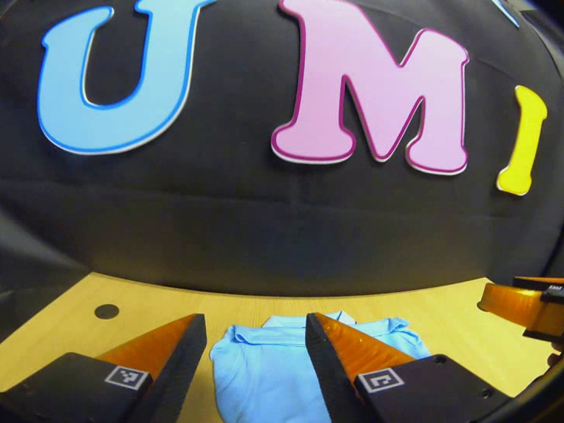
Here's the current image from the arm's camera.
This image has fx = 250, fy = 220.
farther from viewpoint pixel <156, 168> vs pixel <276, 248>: pixel <276, 248>
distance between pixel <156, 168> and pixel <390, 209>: 36.6 cm
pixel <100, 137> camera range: 27.0 cm
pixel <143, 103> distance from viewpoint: 26.5 cm
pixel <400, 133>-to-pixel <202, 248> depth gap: 8.0 cm
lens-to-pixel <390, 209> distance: 37.6 cm
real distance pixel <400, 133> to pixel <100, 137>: 44.0 cm
